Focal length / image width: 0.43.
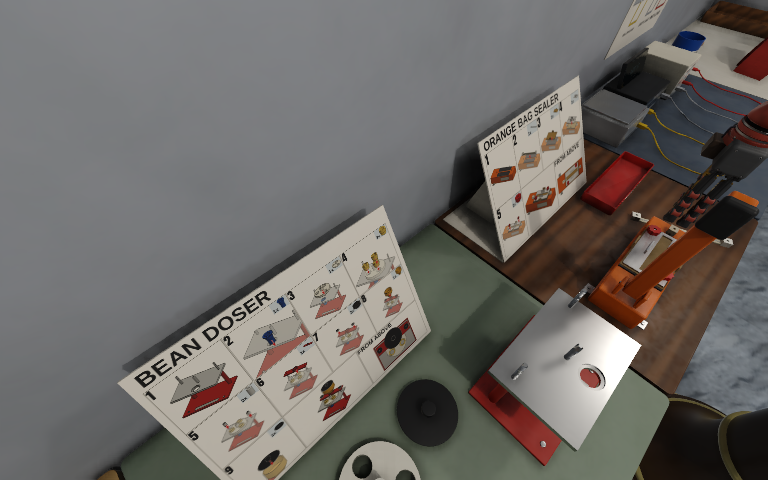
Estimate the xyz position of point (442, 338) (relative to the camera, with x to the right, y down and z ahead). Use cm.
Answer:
(12.1, 20.4, 71.1)

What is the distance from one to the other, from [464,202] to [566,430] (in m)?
0.597

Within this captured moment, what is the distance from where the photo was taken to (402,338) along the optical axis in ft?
2.191

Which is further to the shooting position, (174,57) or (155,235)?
(155,235)

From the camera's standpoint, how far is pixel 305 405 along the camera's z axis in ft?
1.836

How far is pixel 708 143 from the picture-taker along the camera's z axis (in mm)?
633

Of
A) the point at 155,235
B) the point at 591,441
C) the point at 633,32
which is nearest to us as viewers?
the point at 155,235

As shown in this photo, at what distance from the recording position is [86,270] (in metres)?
0.354

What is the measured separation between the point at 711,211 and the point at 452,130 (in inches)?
17.08

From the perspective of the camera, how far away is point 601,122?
1.110m

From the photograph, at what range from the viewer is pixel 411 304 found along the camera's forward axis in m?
0.665

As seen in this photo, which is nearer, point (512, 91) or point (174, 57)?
point (174, 57)

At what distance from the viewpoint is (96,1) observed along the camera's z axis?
0.247 m

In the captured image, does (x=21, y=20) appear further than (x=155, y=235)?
No

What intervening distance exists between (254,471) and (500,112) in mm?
866

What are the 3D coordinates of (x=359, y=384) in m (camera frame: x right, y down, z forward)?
(-0.044, 0.261, 0.622)

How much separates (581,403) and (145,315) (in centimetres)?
62.3

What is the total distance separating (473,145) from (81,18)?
0.726m

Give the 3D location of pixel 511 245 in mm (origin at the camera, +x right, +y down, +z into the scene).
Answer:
(308, 13, 831)

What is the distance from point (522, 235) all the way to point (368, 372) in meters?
0.502

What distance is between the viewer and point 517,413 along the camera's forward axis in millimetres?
617

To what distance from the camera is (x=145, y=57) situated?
0.937 feet

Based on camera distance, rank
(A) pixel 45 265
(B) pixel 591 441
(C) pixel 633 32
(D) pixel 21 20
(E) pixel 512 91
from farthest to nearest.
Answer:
(C) pixel 633 32 > (E) pixel 512 91 > (B) pixel 591 441 > (A) pixel 45 265 > (D) pixel 21 20
